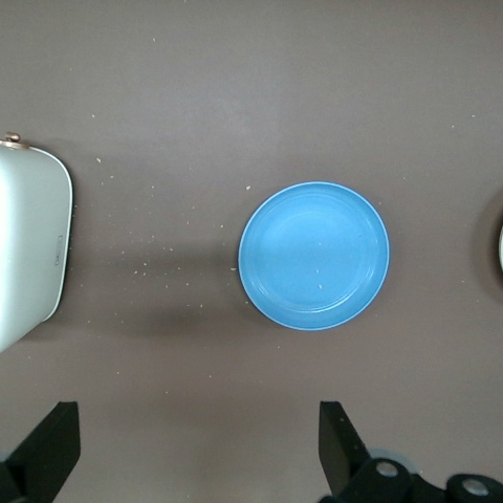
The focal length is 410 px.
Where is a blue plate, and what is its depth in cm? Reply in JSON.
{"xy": [314, 241], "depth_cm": 54.6}
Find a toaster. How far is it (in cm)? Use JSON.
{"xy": [5, 186], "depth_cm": 37.9}
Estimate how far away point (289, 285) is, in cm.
55.5
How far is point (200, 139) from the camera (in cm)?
52.3
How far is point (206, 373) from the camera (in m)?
0.585
